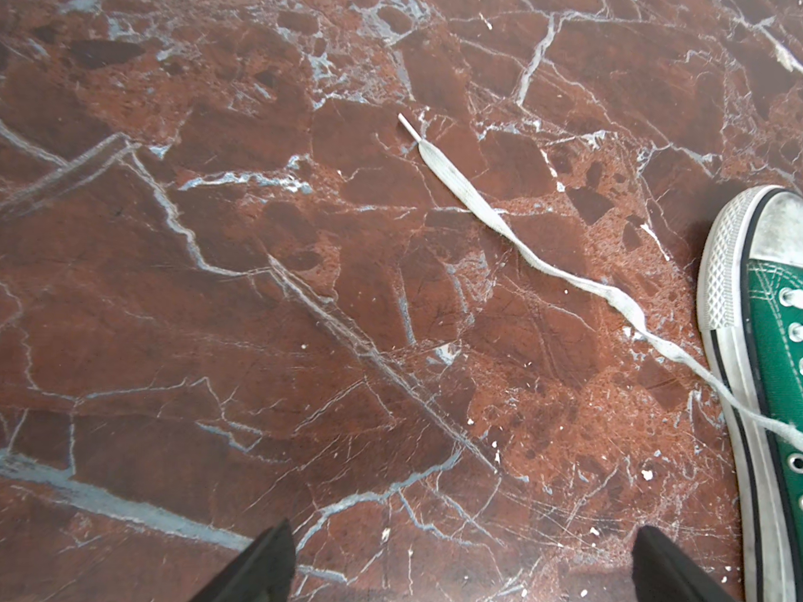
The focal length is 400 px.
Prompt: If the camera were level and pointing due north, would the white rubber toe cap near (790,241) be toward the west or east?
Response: East.

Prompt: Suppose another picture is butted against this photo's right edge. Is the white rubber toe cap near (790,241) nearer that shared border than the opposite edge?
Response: Yes.

